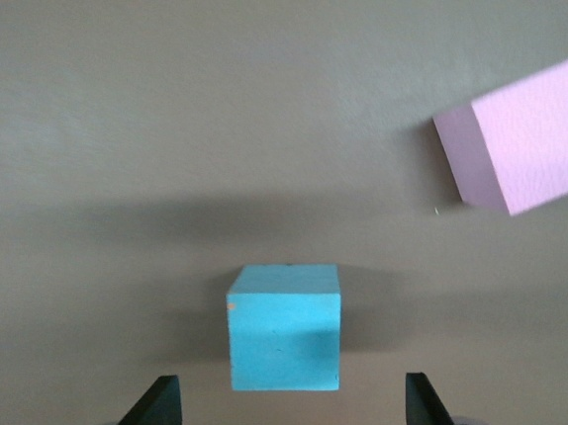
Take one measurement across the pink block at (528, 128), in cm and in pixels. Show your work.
Physical span ≈ 6.1 cm
Edges: (511, 84), (556, 197)
Apparent span = √((556 - 511)² + (197 - 84)²) = 122 px
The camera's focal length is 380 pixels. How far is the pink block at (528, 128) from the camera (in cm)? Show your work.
Depth = focal length · physical span / apparent span = 380 · 6.1 / 122 = 19.0 cm
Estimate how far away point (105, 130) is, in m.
0.245
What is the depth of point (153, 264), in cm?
26.2
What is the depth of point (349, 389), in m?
0.280
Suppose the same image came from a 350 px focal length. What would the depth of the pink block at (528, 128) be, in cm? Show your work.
Depth = focal length · physical span / apparent span = 350 · 6.1 / 122 = 17.5 cm
